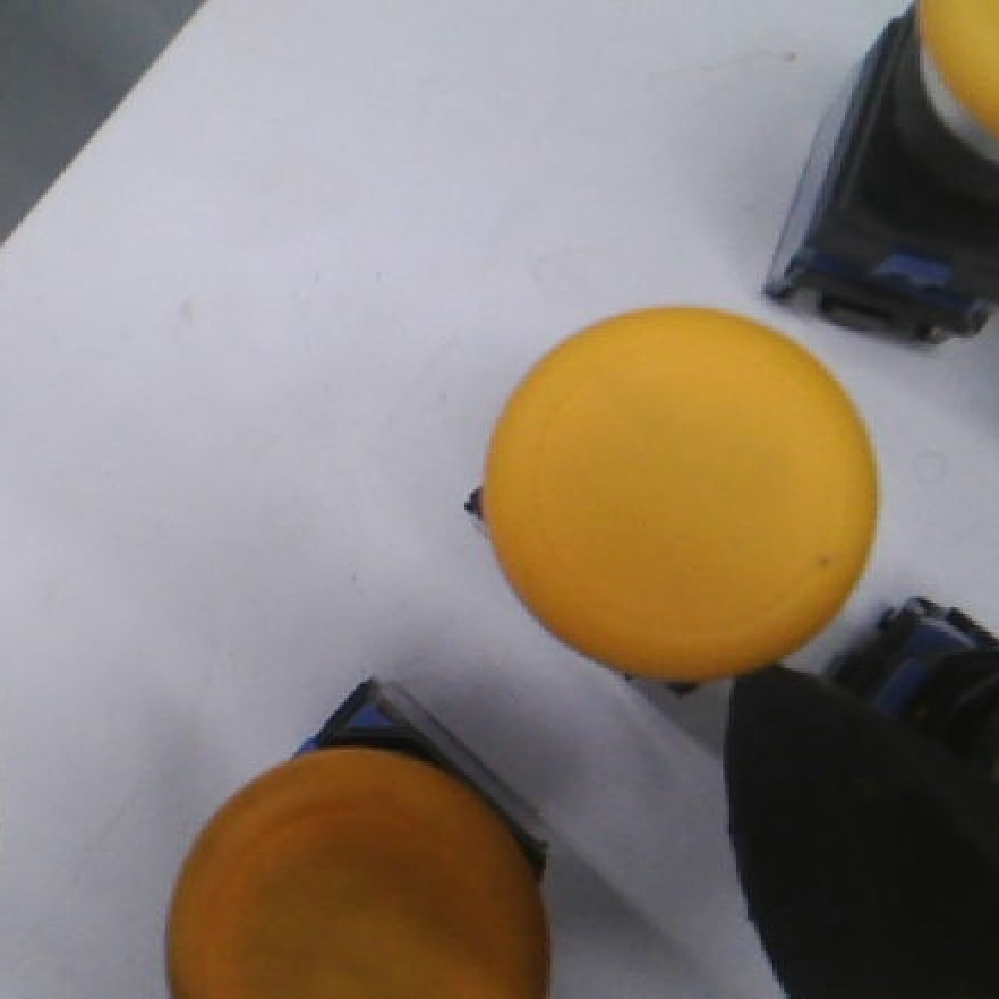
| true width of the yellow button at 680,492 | 0.038 metres |
